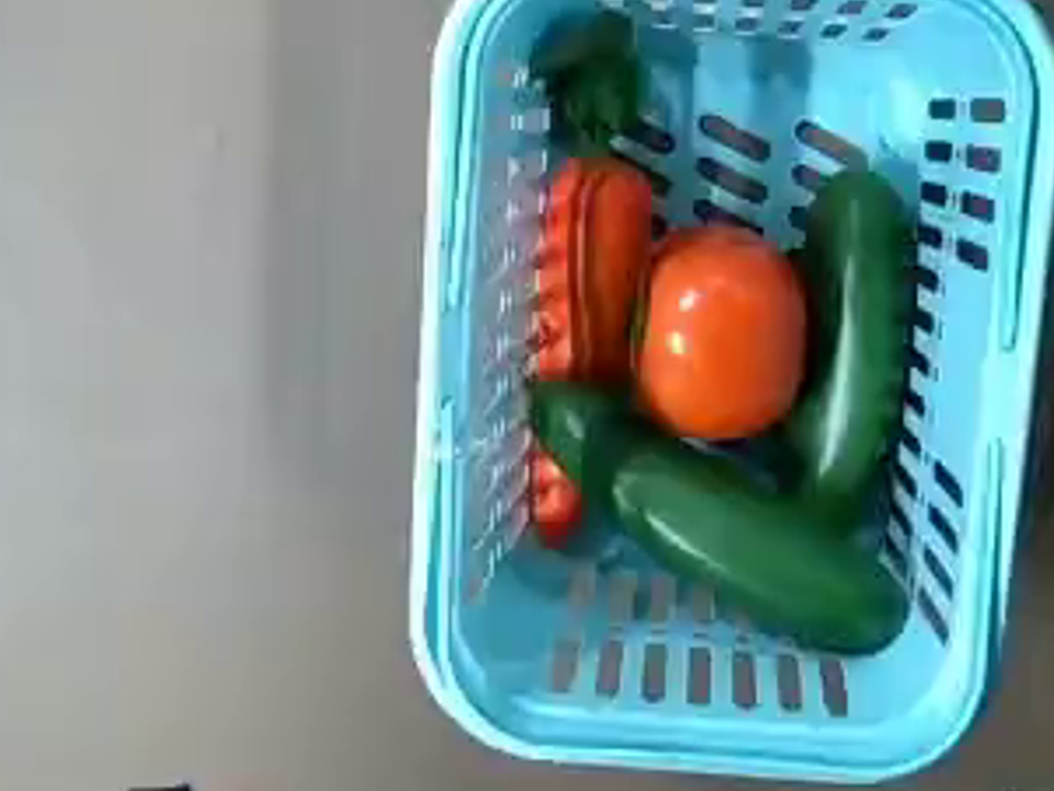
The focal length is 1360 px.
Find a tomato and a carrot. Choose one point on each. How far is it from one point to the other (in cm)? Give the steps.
Tomato: pixel (723, 334), depth ≈ 51.3 cm
Carrot: pixel (583, 288), depth ≈ 54.8 cm
Gap in the image plane ≈ 5.8 cm
Depth gap = 54.8 − 51.3 = 3.5 cm
Total distance = √(gap in the image plane² + depth gap²) = √(5.8² + 3.5²) = 6.8 cm
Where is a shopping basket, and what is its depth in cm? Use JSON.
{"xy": [477, 701], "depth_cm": 46.4}
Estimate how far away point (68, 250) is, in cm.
58.9
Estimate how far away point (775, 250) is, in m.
0.54
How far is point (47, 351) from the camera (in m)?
0.60
